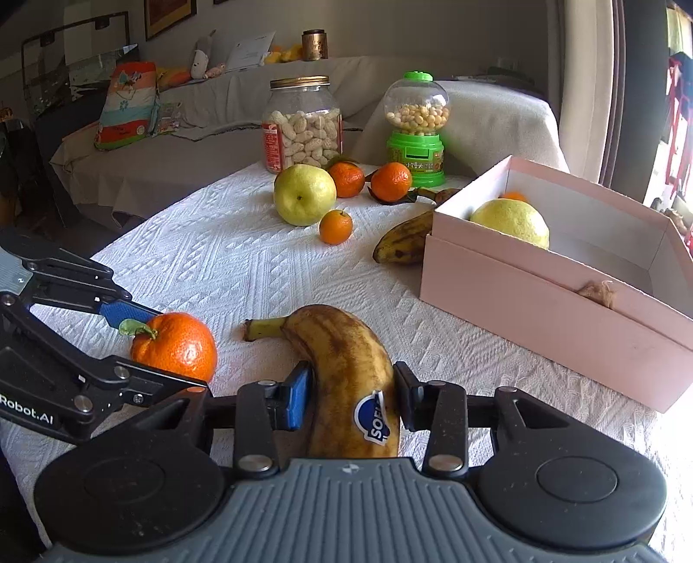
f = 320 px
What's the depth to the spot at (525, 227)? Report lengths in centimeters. 19.7 cm.
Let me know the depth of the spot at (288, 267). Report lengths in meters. 0.252 m.
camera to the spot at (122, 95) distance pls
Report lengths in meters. 1.280 m.
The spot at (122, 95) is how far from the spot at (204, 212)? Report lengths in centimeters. 182.3 cm.
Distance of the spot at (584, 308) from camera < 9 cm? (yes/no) No.
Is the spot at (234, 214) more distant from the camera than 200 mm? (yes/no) Yes.
